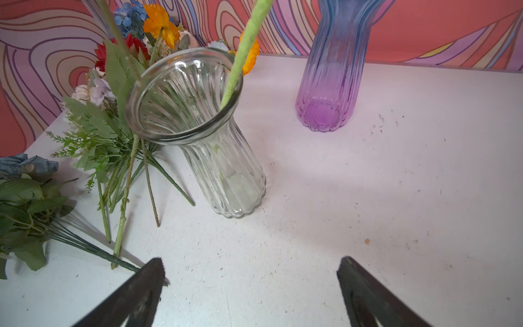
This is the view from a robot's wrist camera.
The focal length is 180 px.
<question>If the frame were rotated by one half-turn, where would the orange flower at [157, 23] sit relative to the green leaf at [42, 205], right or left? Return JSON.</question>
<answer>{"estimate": "left"}</answer>
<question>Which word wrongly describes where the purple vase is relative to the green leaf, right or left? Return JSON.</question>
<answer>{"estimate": "left"}</answer>
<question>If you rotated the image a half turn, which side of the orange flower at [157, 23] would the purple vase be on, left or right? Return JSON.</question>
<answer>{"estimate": "left"}</answer>
